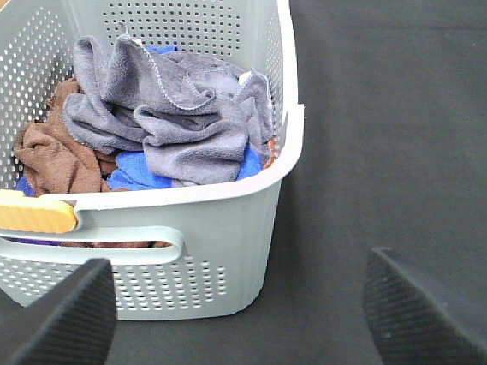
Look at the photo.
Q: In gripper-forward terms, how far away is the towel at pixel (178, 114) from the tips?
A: 27.9 centimeters from the fingertips.
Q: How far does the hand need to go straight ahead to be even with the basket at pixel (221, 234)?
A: It's 12.4 centimeters.
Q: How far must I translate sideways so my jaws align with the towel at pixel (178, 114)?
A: 4.8 centimeters left to line up with the towel at pixel (178, 114).
